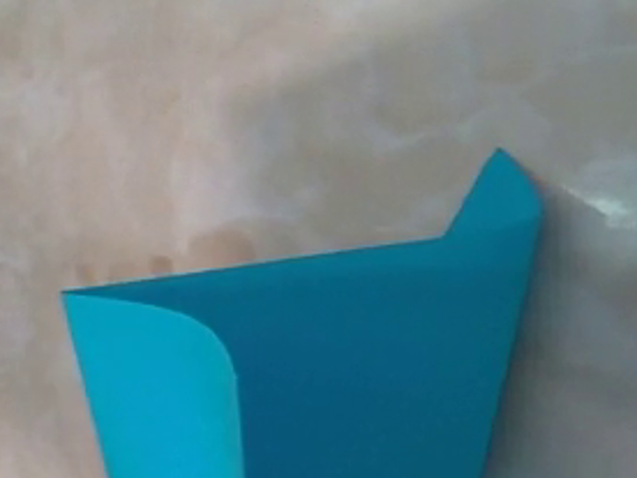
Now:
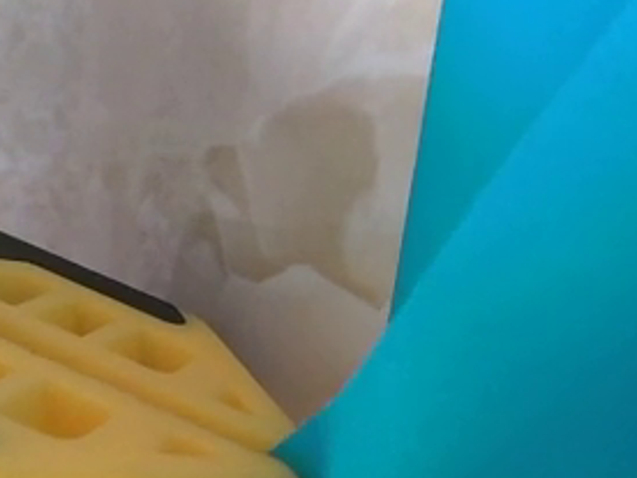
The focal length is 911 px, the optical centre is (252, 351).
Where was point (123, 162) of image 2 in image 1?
[90, 262]
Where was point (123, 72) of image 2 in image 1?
[85, 197]
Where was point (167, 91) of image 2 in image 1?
[118, 213]
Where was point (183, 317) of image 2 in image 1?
moved
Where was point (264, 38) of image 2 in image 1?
[181, 184]
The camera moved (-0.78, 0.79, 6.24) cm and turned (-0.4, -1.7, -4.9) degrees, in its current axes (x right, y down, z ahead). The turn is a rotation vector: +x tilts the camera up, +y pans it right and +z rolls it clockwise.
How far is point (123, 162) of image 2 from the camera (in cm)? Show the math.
Match in image 1: (90, 262)
Lens distortion: small
Corrected for the turn = (90, 262) rotated by (0.4, 1.7, 4.9) degrees = (126, 244)
Disparity in y = 244 - 162 = 82 px
Pixels from centre = 244 - 351 = -107 px
Depth = (focal length * move down - pixels from centre * move ahead) / disparity = (911 * 0.79 - (-107) * 6.24) / 82 = (719.69 - (-667.68)) / 82 = 1387.37 / 82 = 16.9 cm
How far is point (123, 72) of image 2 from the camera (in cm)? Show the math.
Match in image 1: (85, 197)
Lens distortion: small
Corrected for the turn = (85, 197) rotated by (0.4, 1.7, 4.9) degrees = (127, 179)
Disparity in y = 179 - 72 = 107 px
Pixels from centre = 179 - 351 = -172 px
Depth = (focal length * move down - pixels from centre * move ahead) / disparity = (911 * 0.79 - (-172) * 6.24) / 107 = (719.69 - (-1073.28)) / 107 = 1792.97 / 107 = 16.8 cm
